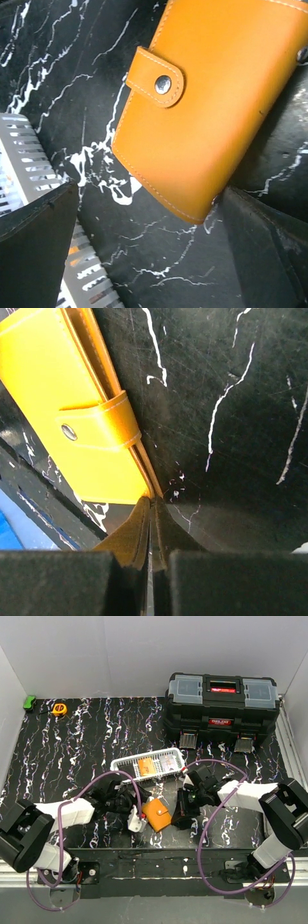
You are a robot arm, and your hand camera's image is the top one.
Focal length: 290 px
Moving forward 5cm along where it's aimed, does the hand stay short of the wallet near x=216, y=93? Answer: no
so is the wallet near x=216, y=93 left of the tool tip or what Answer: no
